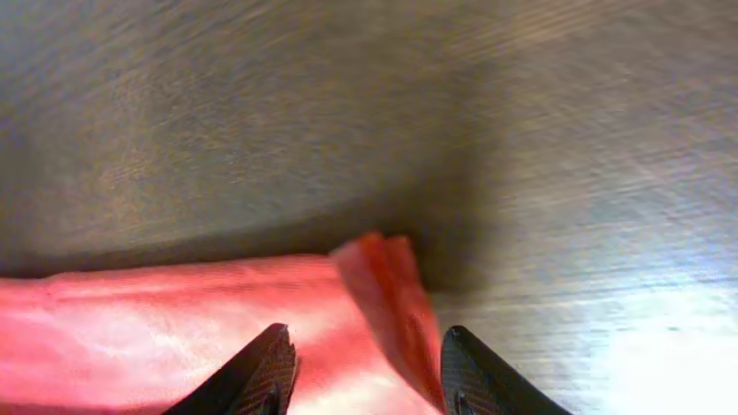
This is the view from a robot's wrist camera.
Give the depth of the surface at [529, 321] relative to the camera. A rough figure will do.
It's about 11 cm away.
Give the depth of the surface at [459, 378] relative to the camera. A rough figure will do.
It's about 8 cm away.
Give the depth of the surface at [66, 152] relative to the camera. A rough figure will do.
It's about 16 cm away.
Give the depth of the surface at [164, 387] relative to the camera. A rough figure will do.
It's about 17 cm away.
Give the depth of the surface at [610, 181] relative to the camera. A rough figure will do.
It's about 9 cm away.
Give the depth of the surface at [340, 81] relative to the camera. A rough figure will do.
It's about 11 cm away.
